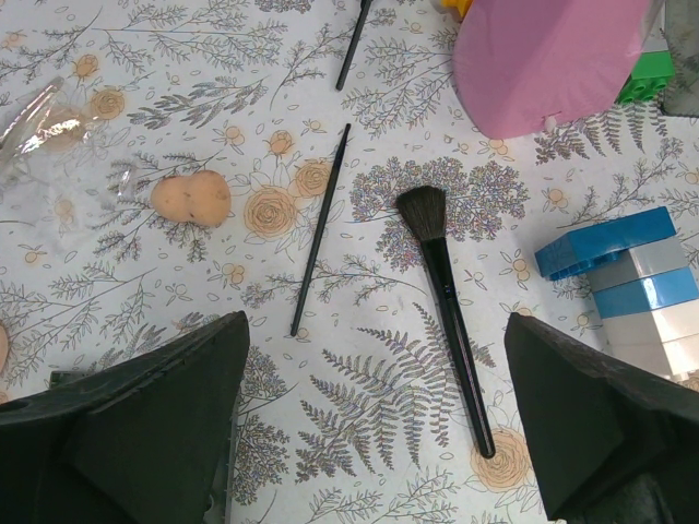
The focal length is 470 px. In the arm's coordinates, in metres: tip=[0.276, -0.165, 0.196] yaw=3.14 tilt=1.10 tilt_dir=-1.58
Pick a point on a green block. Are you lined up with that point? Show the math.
Green block: pixel (652, 73)
Where the gripper would land if it went straight down: (375, 352)
Error right in the picture ≈ 0.199 m
Error up in the picture ≈ 0.194 m
Picture right, in the arm's axes = (cos(yaw), sin(yaw)) = (cos(3.14), sin(3.14)) = (-1.000, 0.002)
Picture up, in the arm's axes = (-sin(yaw), cos(yaw)) = (-0.002, -1.000)
Move = error right × picture right + error up × picture up = 0.199 × (-1.000, 0.002) + 0.194 × (-0.002, -1.000) = (-0.199, -0.194) m
New position = tip + move = (0.276, -0.165) + (-0.199, -0.194) = (0.077, -0.359) m
Distance to move = √((-0.199)² + (-0.194)²) = 0.278 m
Lined up (within 0.02 m)? 0.278 ≥ 0.02, so no
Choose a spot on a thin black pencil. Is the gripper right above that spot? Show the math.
Thin black pencil: pixel (341, 150)
Where the gripper would land if it went straight down: (375, 352)
Error right in the picture ≈ -0.026 m
Error up in the picture ≈ 0.151 m
Picture right, in the arm's axes = (cos(yaw), sin(yaw)) = (cos(3.14), sin(3.14)) = (-1.000, 0.002)
Picture up, in the arm's axes = (-sin(yaw), cos(yaw)) = (-0.002, -1.000)
Move = error right × picture right + error up × picture up = -0.026 × (-1.000, 0.002) + 0.151 × (-0.002, -1.000) = (0.026, -0.151) m
New position = tip + move = (0.276, -0.165) + (0.026, -0.151) = (0.302, -0.316) m
Distance to move = √(0.026² + (-0.151)²) = 0.153 m
Lined up (within 0.02 m)? 0.153 ≥ 0.02, so no
